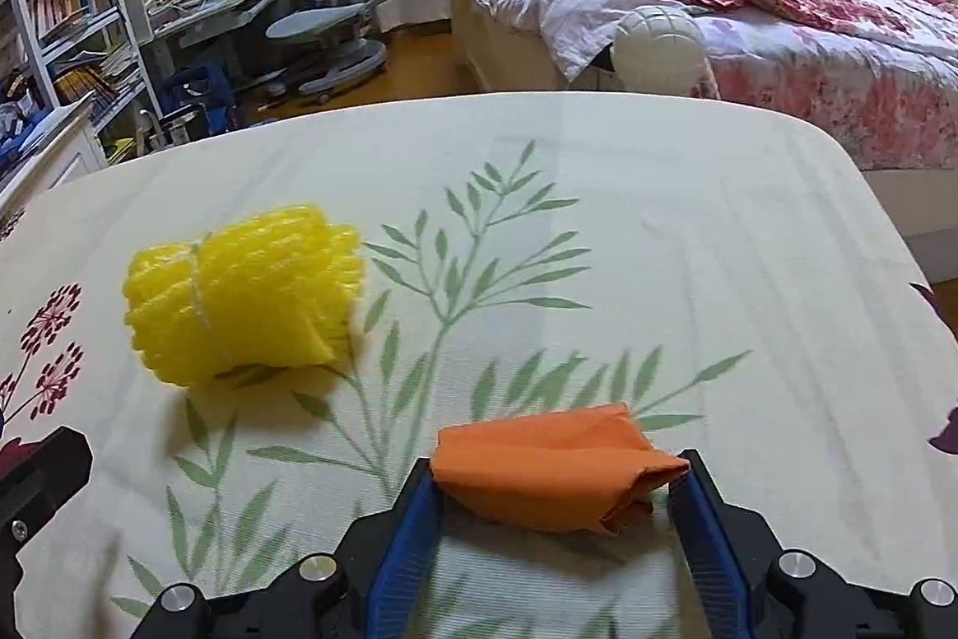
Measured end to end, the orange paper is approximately 2.1 in.
